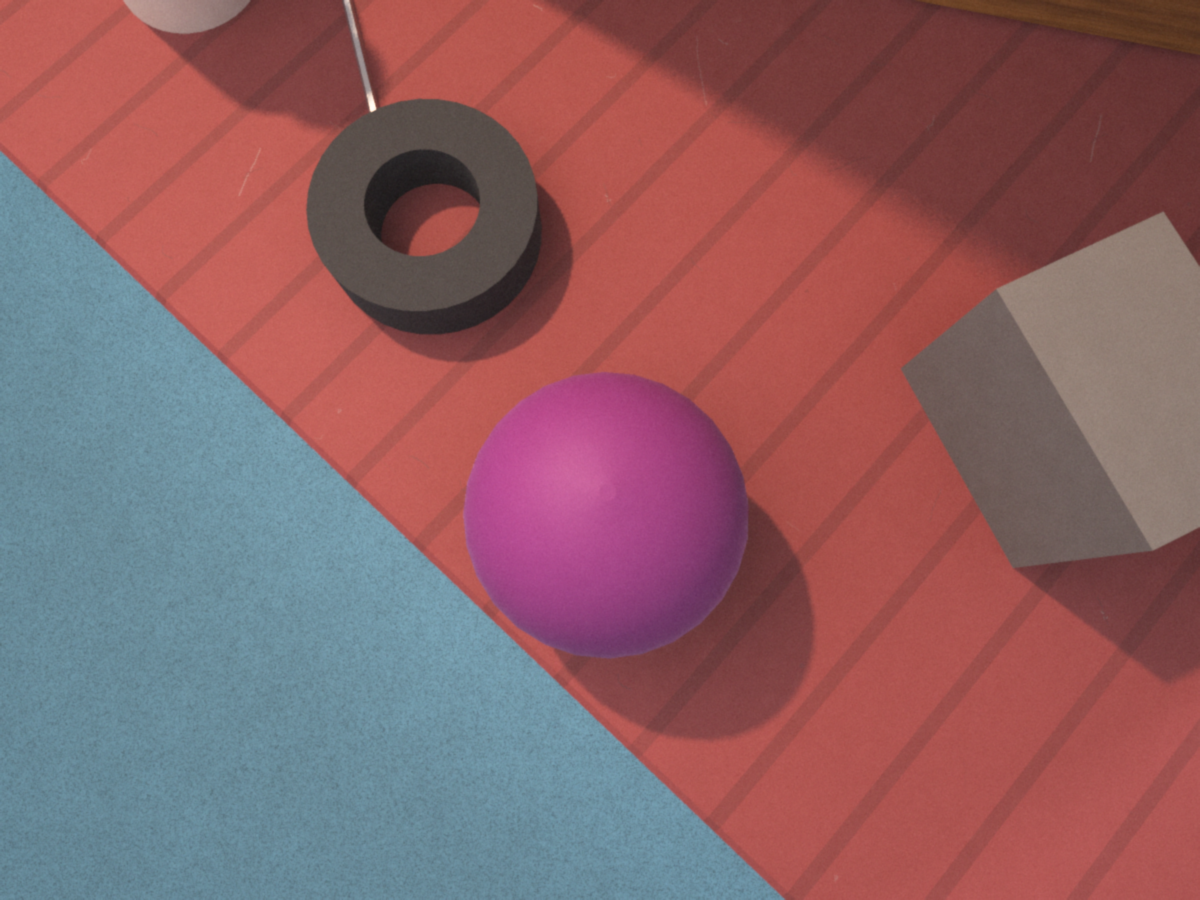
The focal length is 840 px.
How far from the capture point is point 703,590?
176 millimetres

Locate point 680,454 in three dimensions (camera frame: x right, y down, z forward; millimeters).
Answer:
(17, 1, 172)

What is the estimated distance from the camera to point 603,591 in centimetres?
16.8

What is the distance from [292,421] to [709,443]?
12.5cm

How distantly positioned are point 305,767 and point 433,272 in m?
0.985

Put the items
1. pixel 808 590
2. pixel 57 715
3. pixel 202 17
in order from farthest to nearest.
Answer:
1. pixel 57 715
2. pixel 202 17
3. pixel 808 590

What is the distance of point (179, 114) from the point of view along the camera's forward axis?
0.841 feet

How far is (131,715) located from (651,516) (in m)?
1.121

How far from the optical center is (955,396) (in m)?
0.218

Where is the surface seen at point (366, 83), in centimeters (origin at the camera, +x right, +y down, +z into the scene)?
(-7.1, -11.2, 25.5)

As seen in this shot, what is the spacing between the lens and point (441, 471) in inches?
9.22

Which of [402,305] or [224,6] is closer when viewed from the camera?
[402,305]

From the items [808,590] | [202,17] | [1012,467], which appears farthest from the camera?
[202,17]

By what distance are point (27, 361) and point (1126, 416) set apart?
1.327m

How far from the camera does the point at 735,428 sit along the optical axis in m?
0.237

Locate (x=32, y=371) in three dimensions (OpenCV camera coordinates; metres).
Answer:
(-0.777, -0.108, 1.145)

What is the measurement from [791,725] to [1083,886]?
83mm

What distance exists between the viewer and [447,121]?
0.235 metres

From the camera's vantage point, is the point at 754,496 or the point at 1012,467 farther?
the point at 754,496

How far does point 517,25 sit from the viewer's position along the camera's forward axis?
0.263 meters

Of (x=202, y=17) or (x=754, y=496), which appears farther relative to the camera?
(x=202, y=17)

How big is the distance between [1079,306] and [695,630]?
0.120 m

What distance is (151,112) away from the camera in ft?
0.841
